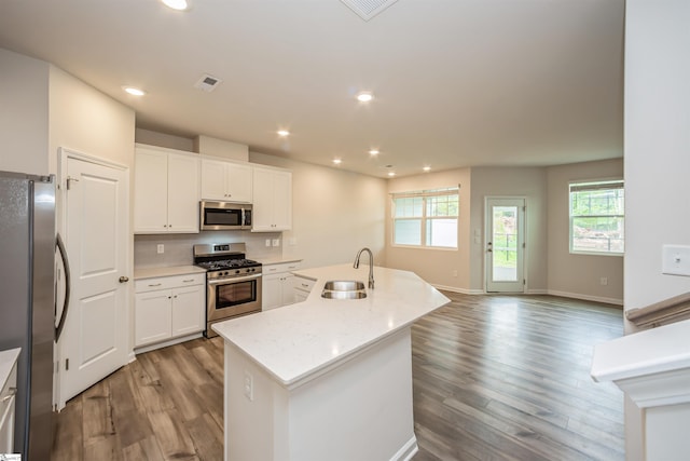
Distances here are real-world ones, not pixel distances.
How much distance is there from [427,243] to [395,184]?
168 centimetres

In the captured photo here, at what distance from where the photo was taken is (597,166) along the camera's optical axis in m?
5.29

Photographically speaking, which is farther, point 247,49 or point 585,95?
point 585,95

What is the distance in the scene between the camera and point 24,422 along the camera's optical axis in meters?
1.37

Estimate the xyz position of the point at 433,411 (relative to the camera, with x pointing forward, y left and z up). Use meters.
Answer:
(2.23, -0.68, -1.39)

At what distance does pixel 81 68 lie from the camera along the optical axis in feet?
7.31

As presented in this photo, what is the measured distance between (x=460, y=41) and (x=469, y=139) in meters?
2.35

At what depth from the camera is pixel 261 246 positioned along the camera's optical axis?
4.81m

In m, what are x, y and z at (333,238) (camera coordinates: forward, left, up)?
(6.10, 0.24, -0.16)

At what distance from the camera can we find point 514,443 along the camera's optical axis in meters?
1.92

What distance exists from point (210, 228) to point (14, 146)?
1.93 metres

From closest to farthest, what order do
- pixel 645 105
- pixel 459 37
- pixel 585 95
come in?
1. pixel 645 105
2. pixel 459 37
3. pixel 585 95

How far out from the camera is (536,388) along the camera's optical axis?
8.37ft

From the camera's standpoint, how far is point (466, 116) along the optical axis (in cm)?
316

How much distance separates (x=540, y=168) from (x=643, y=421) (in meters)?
6.60

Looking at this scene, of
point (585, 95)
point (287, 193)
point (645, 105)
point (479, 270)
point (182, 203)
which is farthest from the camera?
point (479, 270)

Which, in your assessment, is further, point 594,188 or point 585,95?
point 594,188

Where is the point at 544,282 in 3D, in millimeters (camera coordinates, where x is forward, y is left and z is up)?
(5984, -4110, -1064)

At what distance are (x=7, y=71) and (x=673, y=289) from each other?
13.3ft

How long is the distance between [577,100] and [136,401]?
4.72m

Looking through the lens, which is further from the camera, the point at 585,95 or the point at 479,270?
the point at 479,270

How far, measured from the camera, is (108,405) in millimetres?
2287

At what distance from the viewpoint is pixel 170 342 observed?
342 centimetres
